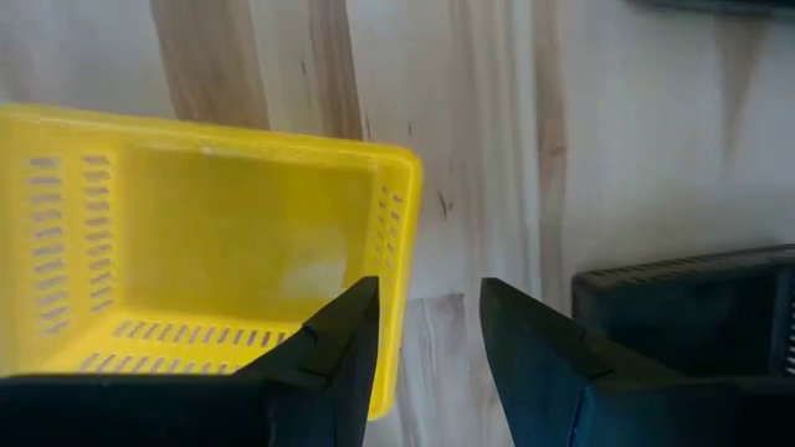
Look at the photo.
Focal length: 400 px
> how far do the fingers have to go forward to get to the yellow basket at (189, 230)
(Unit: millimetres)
Looks like 92 millimetres.
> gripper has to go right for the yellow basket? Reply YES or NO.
NO
